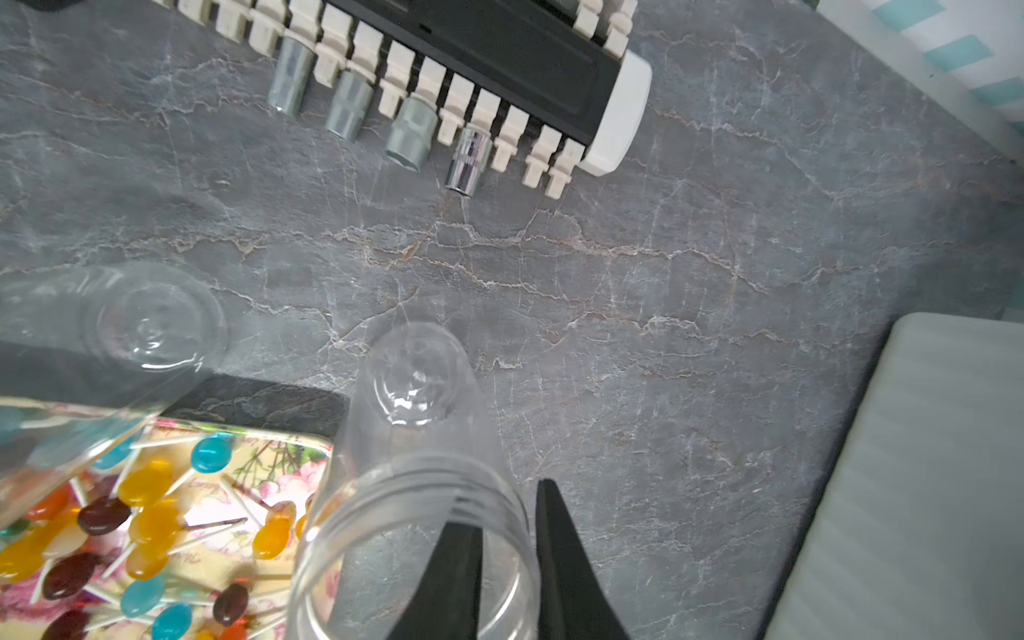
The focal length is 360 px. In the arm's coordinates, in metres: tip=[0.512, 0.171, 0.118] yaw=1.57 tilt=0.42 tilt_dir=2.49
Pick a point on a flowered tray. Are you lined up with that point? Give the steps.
Flowered tray: pixel (275, 468)
Going straight down, the gripper lands at: (456, 386)
Gap right in the picture ≈ -0.086 m
Gap up in the picture ≈ -0.029 m
Picture right, in the arm's axes = (cos(yaw), sin(yaw)) = (cos(1.57), sin(1.57)) = (0.001, 1.000)
Picture up, in the arm's axes = (-sin(yaw), cos(yaw)) = (-1.000, 0.001)
Move = gap right × picture right + gap up × picture up = -0.086 × (0.001, 1.000) + (-0.029) × (-1.000, 0.001) = (0.029, -0.086) m
Goal = tip + move = (0.512, 0.171) + (0.029, -0.086) = (0.541, 0.085) m
Length of the move = √(0.029² + (-0.086)²) = 0.091 m
Lined up (within 0.02 m)? 0.091 ≥ 0.02, so no
